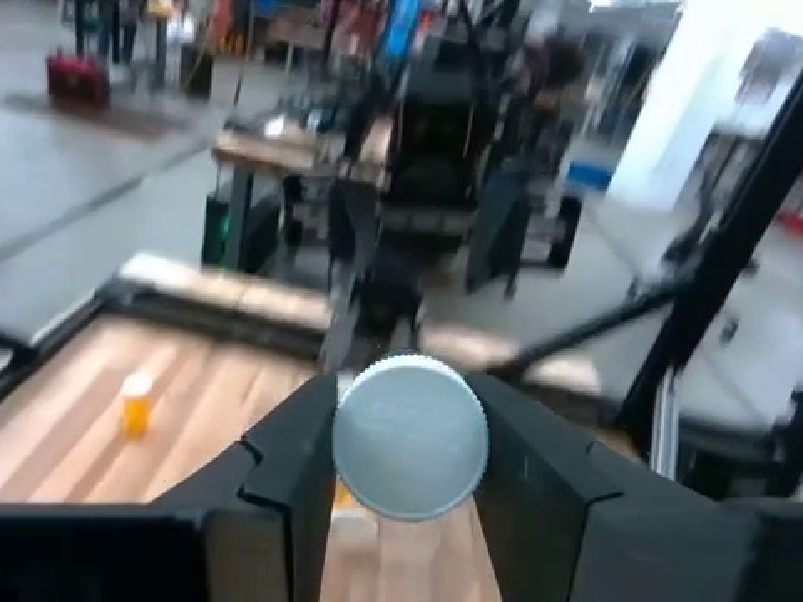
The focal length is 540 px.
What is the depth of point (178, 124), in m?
5.143
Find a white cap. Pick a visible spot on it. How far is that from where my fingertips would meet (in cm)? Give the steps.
Where the fingertips would meet: at (406, 399), depth: about 11.0 cm
White cap: at (410, 420), depth: about 8.8 cm
Ahead = object depth - fingertip depth = 8.8 - 11.0 = -2.2 cm
Right of the fingertips: about -0.1 cm
Down from the fingertips: about 0.0 cm
Straight-line distance = sqrt(ahead^2 + right^2 + down^2) = sqrt((-2.2)^2 + (-0.1)^2 + 0.0^2) = 2.2 cm
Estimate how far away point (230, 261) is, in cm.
215.9
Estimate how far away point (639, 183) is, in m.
5.091
